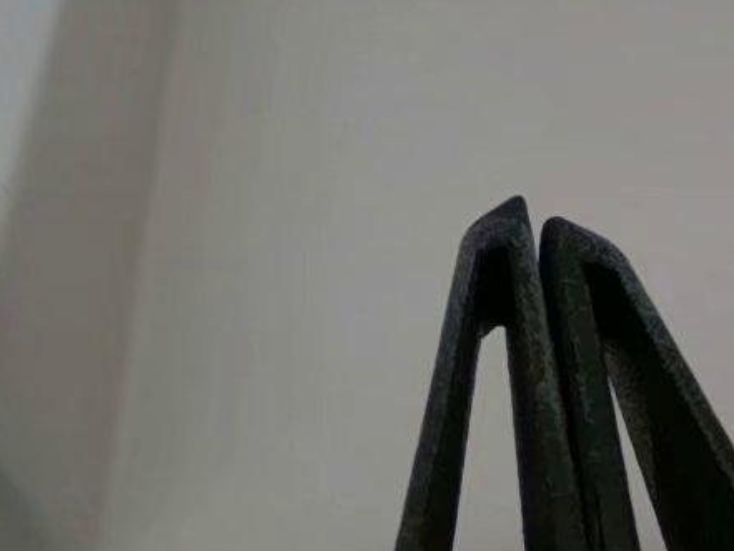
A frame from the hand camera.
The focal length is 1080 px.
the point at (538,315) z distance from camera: 4 in.
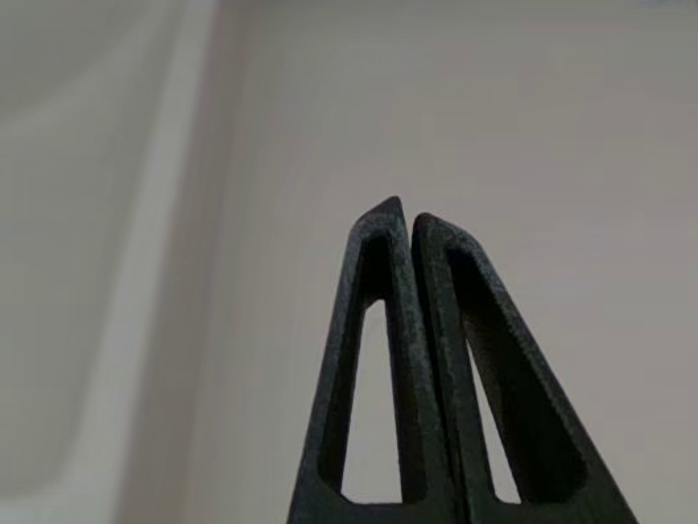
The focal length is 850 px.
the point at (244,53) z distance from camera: 18 in.
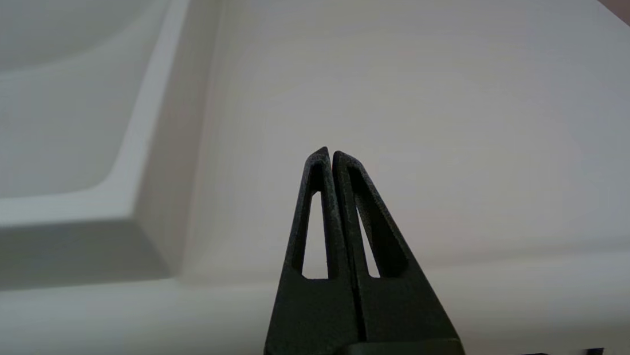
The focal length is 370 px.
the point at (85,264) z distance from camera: 7 in.
